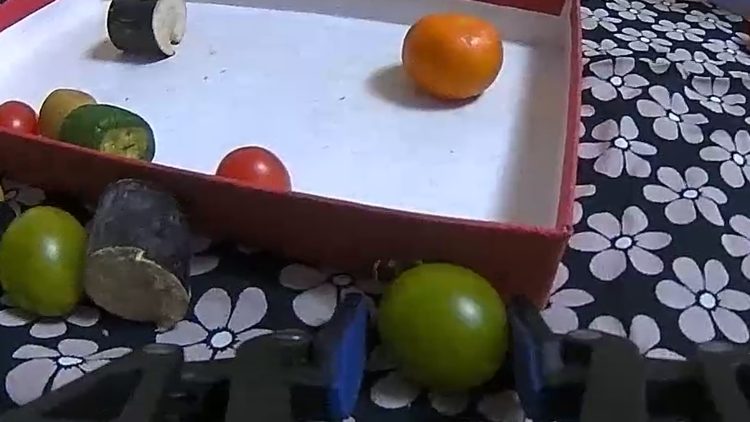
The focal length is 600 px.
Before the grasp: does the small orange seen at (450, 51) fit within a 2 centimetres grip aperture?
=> No.
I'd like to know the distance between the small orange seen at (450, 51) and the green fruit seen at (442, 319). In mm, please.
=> About 151 millimetres.
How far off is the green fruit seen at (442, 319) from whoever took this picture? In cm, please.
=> The camera is 12.7 centimetres from the green fruit seen at (442, 319).
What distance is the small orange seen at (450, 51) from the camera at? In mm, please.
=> It's 254 millimetres away.
